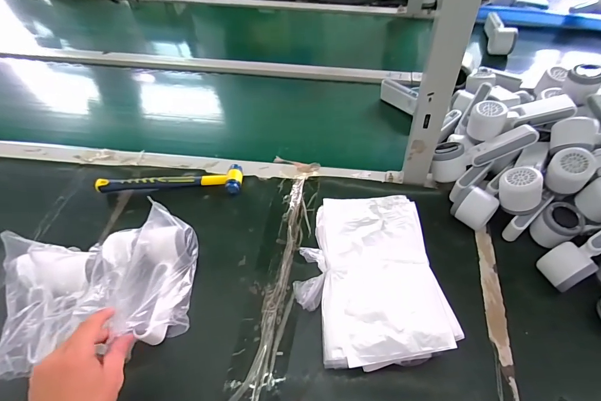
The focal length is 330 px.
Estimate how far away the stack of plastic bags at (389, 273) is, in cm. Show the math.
Edges: (332, 198), (394, 364)
Real size across the view ~ 25.0 cm
Size in pixels = sqrt((394 - 332)**2 + (364 - 198)**2) = 177 px
Depth = focal length * real size / size in pixels = 330 * 25.0 / 177 = 46.6 cm
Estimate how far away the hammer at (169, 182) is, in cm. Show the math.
Edges: (96, 179), (243, 178)
Real size across the view ~ 26.0 cm
Size in pixels = sqrt((243 - 96)**2 + (179 - 178)**2) = 147 px
Depth = focal length * real size / size in pixels = 330 * 26.0 / 147 = 58.4 cm
